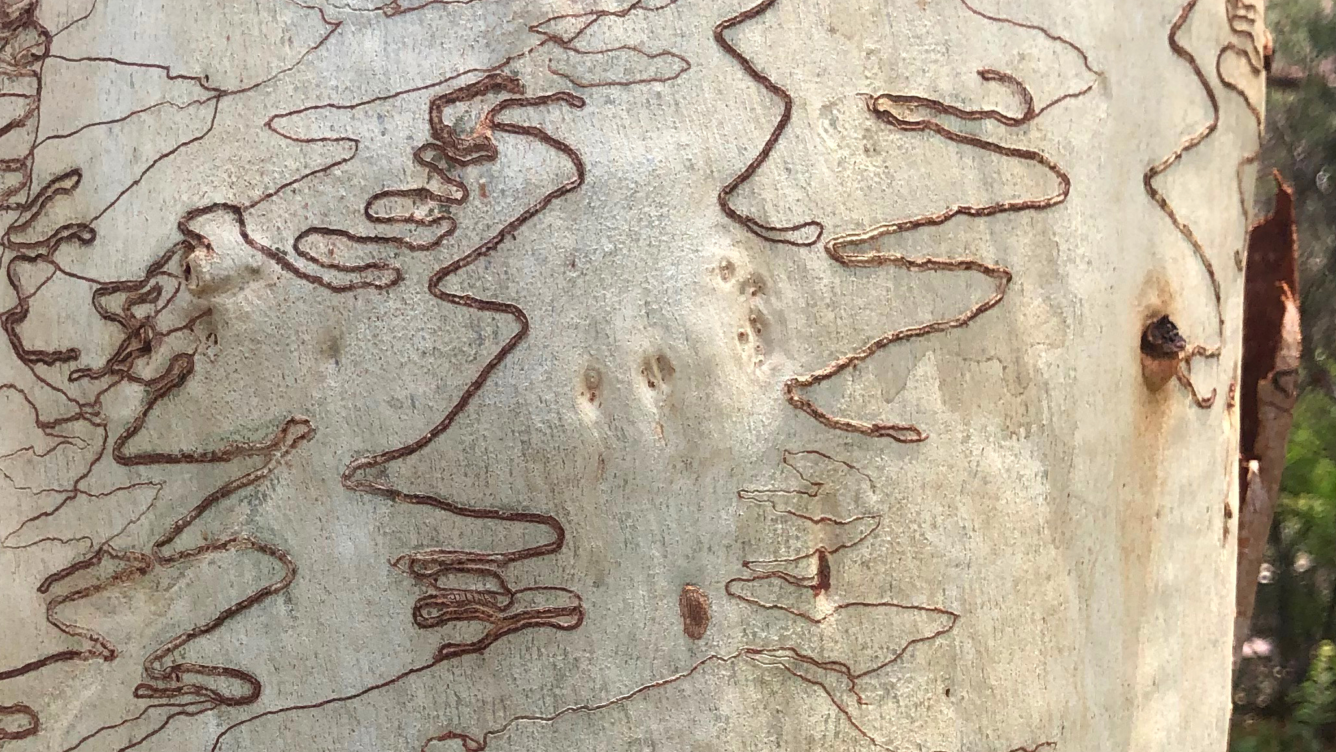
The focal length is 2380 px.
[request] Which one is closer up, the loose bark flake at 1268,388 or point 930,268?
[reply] Should be point 930,268.
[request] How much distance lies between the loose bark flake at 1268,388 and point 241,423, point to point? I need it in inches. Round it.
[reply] approx 12 inches
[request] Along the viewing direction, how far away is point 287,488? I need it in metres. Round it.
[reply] 0.52 metres or so.
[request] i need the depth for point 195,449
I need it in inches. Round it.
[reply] 21 inches from the camera.
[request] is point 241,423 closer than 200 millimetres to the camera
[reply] nope
